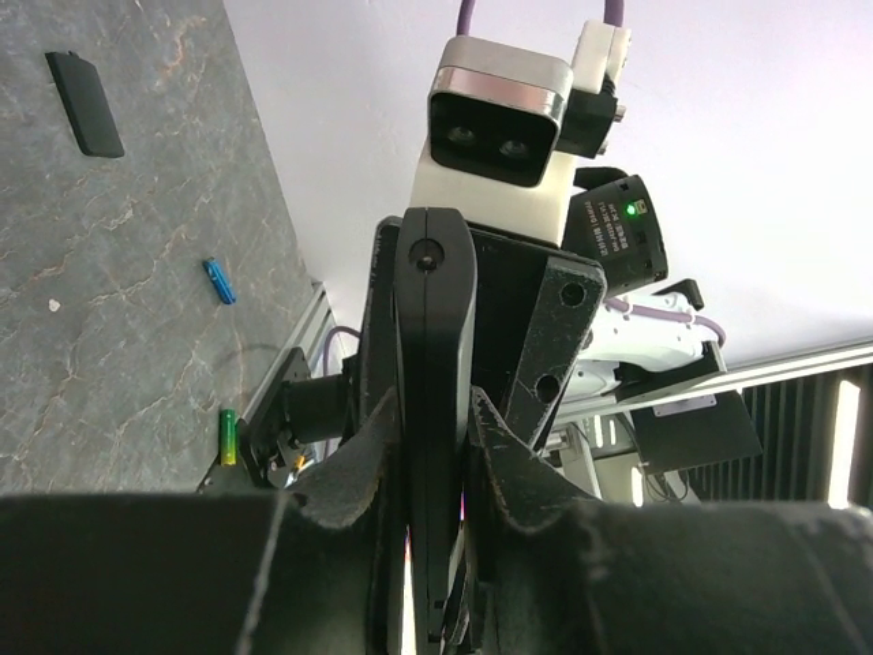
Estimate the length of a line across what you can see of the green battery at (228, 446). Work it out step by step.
Real size ≈ 4.3 cm
Opposite edges: (228, 410), (228, 466)
Size in pixels = 466 - 410 = 56 px
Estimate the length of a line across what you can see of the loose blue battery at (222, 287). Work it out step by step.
Real size ≈ 4.1 cm
Opposite edges: (209, 260), (231, 304)
Size in pixels = √((231 - 209)² + (304 - 260)²) = 49 px
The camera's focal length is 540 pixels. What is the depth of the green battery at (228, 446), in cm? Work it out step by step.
Depth = focal length · real size / size in pixels = 540 · 4.3 / 56 = 41.5 cm
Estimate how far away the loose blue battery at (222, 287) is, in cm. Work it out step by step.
Depth = focal length · real size / size in pixels = 540 · 4.1 / 49 = 45.2 cm
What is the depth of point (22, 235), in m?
0.256
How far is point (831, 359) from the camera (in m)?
0.858
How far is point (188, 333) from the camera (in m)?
0.392
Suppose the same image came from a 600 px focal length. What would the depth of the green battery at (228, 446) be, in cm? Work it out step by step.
Depth = focal length · real size / size in pixels = 600 · 4.3 / 56 = 46.1 cm
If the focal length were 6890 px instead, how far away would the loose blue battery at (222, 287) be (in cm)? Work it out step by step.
Depth = focal length · real size / size in pixels = 6890 · 4.1 / 49 = 576.5 cm
